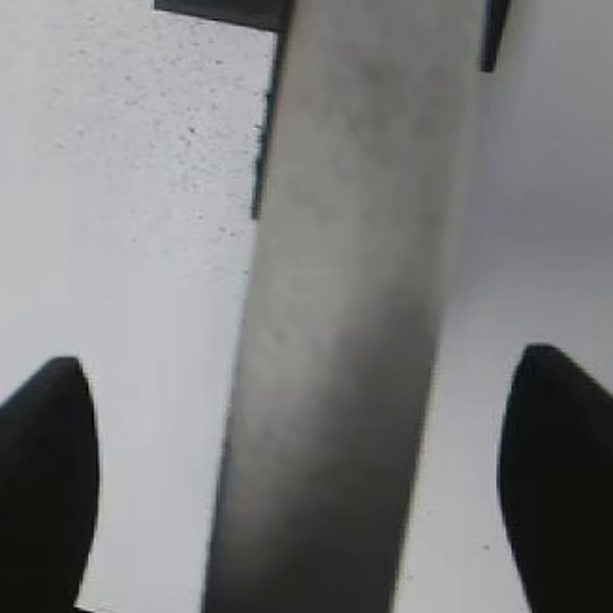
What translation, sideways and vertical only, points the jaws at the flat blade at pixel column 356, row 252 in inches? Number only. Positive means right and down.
(+0.2, -1.5)
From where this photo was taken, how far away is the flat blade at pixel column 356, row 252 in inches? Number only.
3.1
